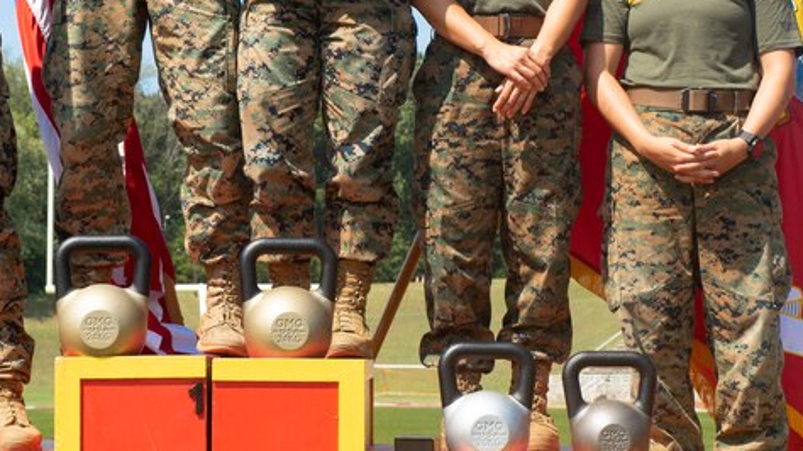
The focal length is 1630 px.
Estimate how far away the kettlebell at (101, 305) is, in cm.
503.1
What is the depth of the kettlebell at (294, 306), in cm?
500.4
